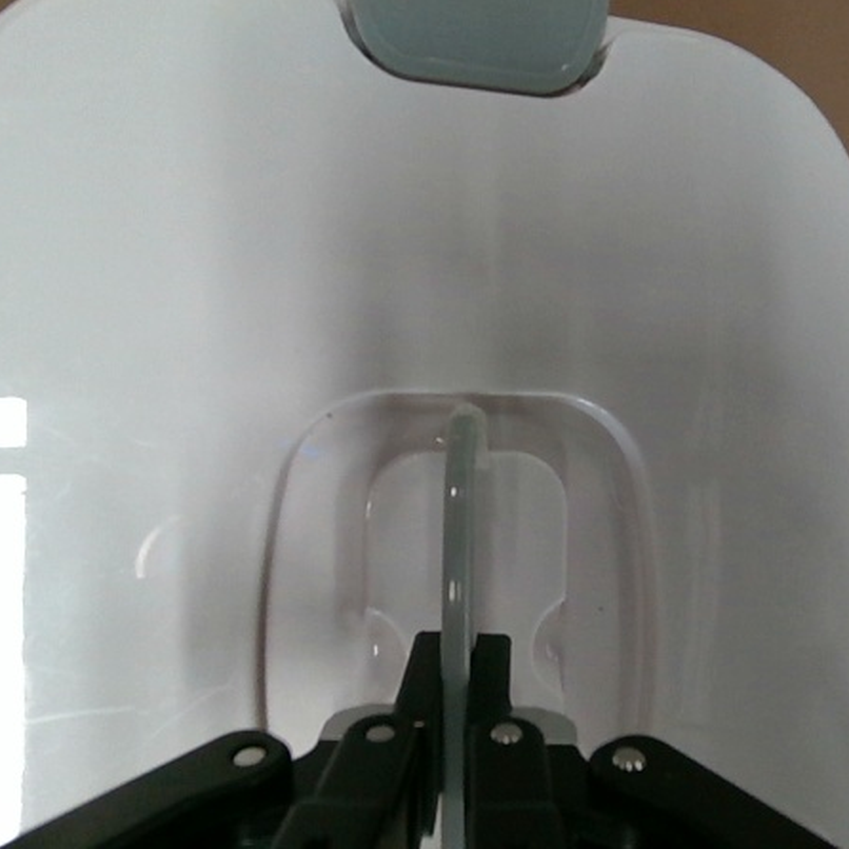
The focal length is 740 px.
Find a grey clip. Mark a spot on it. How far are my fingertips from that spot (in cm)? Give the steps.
Where the fingertips would meet: at (460, 679), depth ≈ 16.4 cm
Grey clip: at (434, 19), depth ≈ 19.8 cm
Forward = object depth − fingertip depth = 19.8 − 16.4 = 3.4 cm
Right of the fingertips ≈ -0.9 cm
Down from the fingertips ≈ -16.5 cm
Total distance = √(forward² + right² + down²) = √(3.4² + (-0.9)² + (-16.5)²) = 16.9 cm
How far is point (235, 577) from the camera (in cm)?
18.9
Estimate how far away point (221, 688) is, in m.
0.19
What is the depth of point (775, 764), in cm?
21.5
